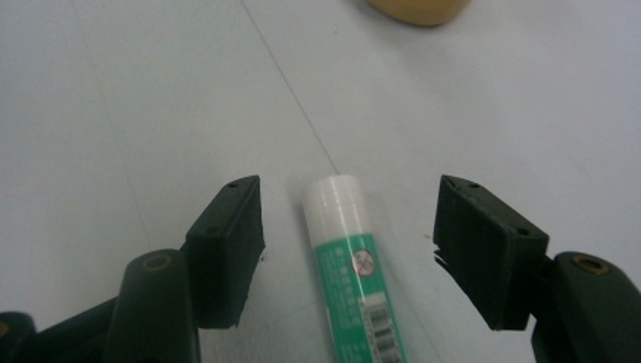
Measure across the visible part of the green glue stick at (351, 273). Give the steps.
Actual span ≈ 2.2 cm
Edges: (321, 281), (379, 266)
Apparent span = √((379 - 321)² + (281 - 266)²) = 60 px
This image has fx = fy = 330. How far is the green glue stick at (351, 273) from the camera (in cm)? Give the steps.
Distance from the camera = focal length × actual span / apparent span = 330 × 2.2 / 60 = 12.1 cm
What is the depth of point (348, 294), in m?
0.12
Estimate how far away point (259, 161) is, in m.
0.16
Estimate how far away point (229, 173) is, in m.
0.16
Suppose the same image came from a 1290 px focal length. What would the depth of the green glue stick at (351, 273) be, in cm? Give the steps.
Distance from the camera = focal length × actual span / apparent span = 1290 × 2.2 / 60 = 47.3 cm
